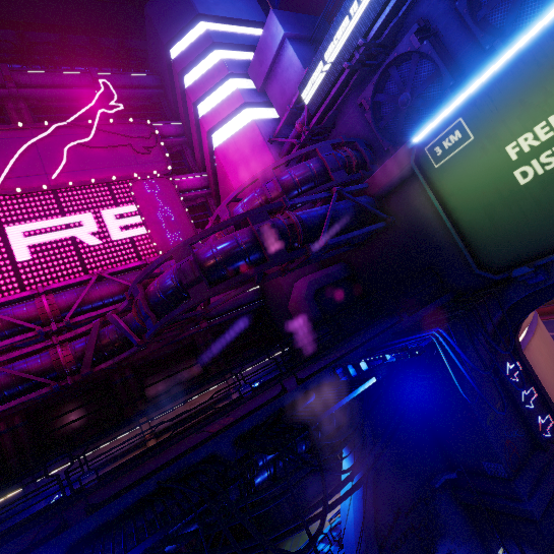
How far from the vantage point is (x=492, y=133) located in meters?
9.81

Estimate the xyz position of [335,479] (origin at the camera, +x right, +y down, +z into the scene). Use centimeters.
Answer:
(388, 1322, 2105)

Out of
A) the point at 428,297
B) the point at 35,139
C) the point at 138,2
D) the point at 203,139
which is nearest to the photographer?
the point at 428,297

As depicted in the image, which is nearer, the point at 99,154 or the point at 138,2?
the point at 99,154

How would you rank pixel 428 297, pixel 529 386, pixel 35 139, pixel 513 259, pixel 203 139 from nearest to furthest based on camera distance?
pixel 513 259
pixel 428 297
pixel 529 386
pixel 35 139
pixel 203 139

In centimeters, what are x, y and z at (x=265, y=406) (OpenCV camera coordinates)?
(-28, 332, 833)

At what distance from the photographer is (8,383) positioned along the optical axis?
13800mm

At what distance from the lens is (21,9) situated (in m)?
44.5

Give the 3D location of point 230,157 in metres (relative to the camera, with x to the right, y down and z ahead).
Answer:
(-3.10, -8.02, 21.92)

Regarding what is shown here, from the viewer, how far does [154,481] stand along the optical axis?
6.76 meters

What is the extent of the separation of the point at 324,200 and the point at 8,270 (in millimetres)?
15996

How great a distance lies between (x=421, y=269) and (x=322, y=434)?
7.95 meters

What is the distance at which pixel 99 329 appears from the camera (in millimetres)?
14983

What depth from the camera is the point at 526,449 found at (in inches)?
564

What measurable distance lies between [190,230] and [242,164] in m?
5.54

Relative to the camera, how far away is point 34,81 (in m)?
21.9

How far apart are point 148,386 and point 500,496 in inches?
712

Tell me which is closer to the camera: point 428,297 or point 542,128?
point 542,128

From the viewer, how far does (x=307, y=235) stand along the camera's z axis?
12.4m

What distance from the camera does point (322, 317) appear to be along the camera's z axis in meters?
15.6

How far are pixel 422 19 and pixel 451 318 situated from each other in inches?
487

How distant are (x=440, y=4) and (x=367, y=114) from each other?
4740mm

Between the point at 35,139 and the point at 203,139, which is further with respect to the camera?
the point at 203,139
